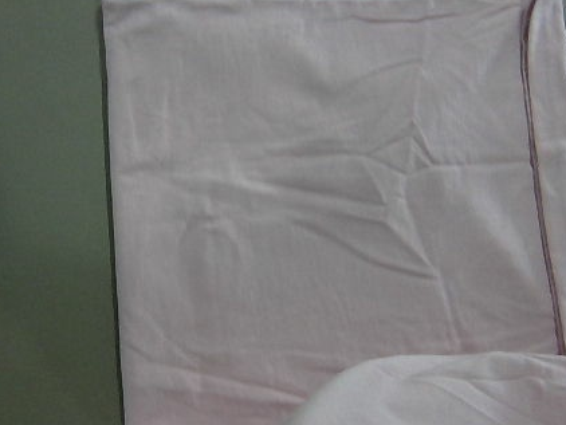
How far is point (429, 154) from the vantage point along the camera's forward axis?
406 millimetres

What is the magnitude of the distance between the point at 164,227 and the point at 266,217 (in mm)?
61

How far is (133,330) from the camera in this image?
34.6 cm

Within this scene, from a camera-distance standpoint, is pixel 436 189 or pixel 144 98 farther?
pixel 436 189

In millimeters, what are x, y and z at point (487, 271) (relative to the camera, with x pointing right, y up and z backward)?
(128, -37, -404)

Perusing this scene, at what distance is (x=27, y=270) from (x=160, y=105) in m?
0.122

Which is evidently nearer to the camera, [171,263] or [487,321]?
[171,263]

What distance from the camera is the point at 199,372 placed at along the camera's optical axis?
35.1 cm

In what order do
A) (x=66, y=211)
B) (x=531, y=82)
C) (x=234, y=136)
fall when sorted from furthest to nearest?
(x=531, y=82) → (x=234, y=136) → (x=66, y=211)

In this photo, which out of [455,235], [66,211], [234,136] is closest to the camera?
[66,211]

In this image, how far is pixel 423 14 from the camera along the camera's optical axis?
0.420 m

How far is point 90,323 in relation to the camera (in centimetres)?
34.3

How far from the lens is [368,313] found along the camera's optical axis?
1.252 ft

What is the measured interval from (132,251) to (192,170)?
59 mm

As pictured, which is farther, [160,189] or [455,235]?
[455,235]

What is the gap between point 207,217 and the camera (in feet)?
1.196

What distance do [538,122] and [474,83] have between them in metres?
0.050

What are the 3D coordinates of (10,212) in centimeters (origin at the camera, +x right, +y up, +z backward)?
(-15.4, 0.0, -34.0)

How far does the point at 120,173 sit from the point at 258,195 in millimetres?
82

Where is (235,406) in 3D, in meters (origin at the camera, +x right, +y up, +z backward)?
(-0.027, -0.111, -0.353)

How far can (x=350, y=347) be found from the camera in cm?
37.5

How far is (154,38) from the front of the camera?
14.65 inches

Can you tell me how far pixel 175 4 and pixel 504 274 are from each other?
26.6 centimetres
